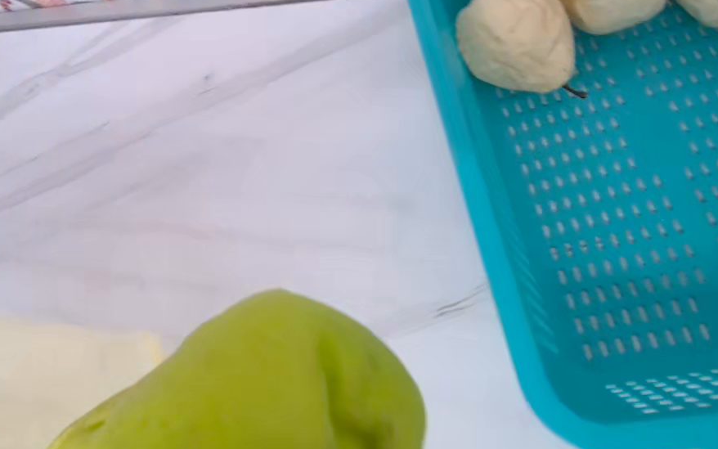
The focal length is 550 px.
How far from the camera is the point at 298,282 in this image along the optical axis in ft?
1.434

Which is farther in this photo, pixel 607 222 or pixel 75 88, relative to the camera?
pixel 75 88

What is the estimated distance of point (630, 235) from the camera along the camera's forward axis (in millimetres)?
401

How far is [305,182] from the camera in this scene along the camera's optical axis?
46.2cm

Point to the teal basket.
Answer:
[673, 400]

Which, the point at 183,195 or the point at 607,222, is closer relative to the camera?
the point at 607,222

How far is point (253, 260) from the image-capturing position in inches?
17.71

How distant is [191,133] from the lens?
502 millimetres

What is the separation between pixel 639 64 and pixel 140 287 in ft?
1.384

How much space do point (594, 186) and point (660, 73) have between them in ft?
0.299

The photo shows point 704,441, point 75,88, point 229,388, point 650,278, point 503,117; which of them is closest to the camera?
point 229,388

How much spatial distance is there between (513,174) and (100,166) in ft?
1.245

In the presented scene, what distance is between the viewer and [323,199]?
1.489 ft

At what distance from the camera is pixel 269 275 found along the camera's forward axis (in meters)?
0.443

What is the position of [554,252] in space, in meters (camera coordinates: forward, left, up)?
(0.408, -0.126, -0.016)

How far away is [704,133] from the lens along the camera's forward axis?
1.353 ft

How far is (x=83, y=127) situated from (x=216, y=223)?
202 mm

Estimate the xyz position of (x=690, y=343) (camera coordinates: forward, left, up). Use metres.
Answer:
(0.377, -0.190, -0.064)
